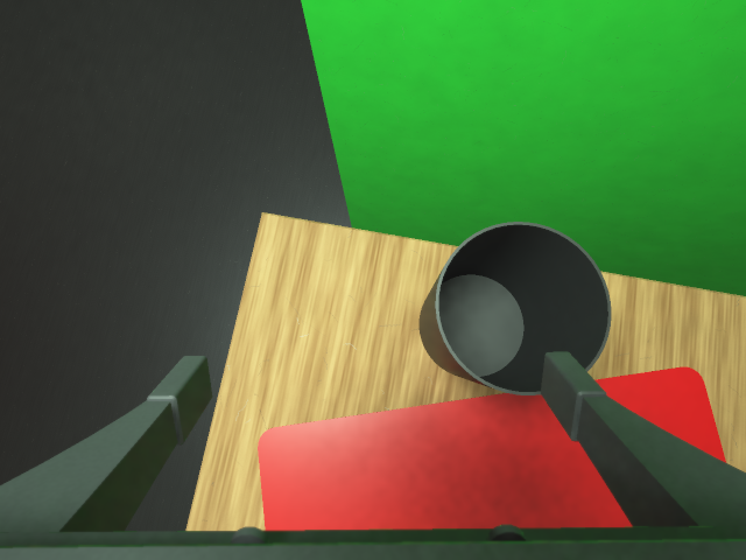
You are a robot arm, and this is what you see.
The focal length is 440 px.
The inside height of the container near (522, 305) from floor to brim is 5.0 inches.
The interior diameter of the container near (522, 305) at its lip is 3.4 inches.
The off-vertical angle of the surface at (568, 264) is 1 degree.
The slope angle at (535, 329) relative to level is 89 degrees.
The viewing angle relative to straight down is 10 degrees.
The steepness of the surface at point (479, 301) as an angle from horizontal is 0 degrees.
